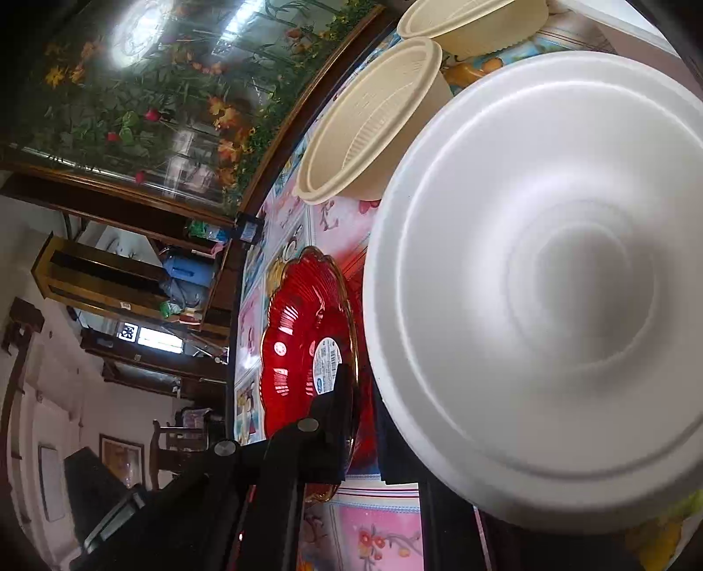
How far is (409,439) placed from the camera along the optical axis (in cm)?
6.4

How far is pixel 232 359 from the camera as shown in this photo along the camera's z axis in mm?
462

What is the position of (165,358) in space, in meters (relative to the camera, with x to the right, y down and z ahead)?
(-2.663, 0.780, 3.006)

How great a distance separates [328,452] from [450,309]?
6.1 centimetres

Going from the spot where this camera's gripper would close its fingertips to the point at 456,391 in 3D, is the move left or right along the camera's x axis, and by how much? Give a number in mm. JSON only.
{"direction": "right", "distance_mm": 29}

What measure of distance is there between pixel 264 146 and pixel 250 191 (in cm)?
24.0

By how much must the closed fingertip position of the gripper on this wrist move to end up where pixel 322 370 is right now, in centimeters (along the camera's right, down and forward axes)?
(-2.5, 0.9, 4.7)

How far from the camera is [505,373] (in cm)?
8.2

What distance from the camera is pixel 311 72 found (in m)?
0.804

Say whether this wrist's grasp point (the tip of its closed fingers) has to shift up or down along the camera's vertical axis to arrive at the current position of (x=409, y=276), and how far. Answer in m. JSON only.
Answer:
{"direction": "up", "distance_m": 0.045}

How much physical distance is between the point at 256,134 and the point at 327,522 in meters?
1.334

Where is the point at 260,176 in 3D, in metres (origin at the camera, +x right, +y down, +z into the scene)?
(-0.461, -0.593, 1.121)

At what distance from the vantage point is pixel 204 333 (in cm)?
207.5

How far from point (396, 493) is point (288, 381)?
0.397ft

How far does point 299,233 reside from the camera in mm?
305

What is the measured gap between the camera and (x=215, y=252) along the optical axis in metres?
1.417

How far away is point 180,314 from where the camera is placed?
5.744 feet

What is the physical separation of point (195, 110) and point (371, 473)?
4.510ft

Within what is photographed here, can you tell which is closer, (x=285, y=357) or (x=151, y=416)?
(x=285, y=357)

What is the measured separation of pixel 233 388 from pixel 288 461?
42.8 centimetres

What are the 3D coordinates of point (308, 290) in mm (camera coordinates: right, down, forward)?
(-34, -8, 187)

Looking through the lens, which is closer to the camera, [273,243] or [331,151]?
[331,151]

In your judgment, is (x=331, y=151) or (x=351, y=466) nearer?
(x=351, y=466)

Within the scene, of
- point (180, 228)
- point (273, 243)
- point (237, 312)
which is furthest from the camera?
point (180, 228)

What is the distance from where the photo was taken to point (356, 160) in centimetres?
11.9

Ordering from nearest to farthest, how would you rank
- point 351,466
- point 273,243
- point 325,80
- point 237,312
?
point 351,466, point 273,243, point 237,312, point 325,80

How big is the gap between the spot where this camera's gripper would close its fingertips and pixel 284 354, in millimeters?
96
